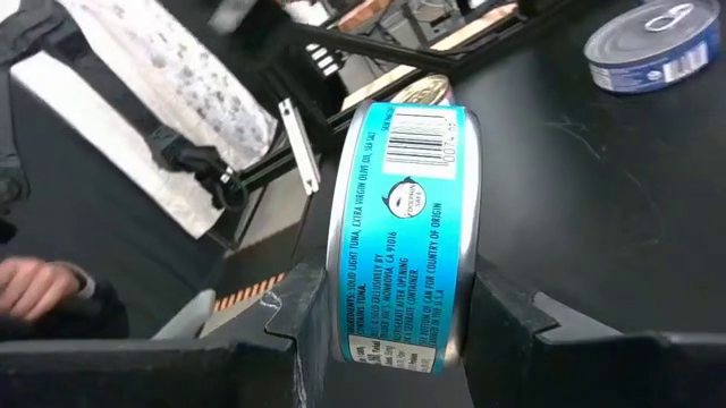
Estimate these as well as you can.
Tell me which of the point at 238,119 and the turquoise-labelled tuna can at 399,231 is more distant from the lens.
The point at 238,119 lies farther out.

